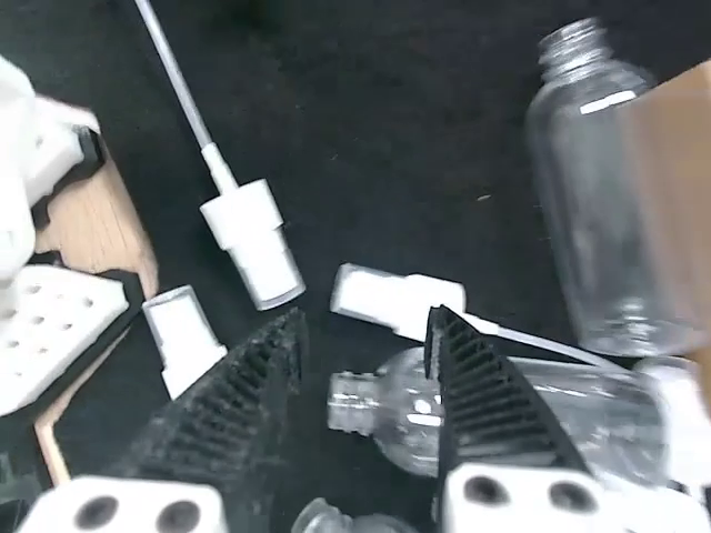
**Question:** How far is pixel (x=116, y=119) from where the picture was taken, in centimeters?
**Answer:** 17.7 centimeters

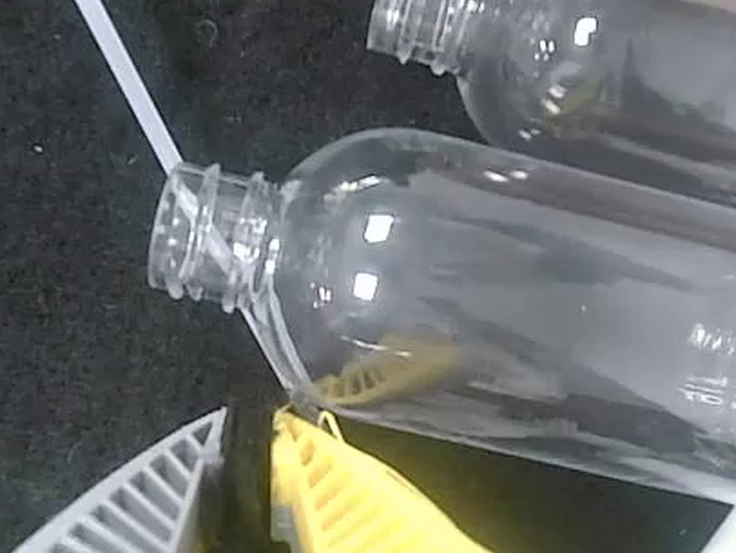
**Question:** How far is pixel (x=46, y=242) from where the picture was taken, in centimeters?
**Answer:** 13.8 centimeters

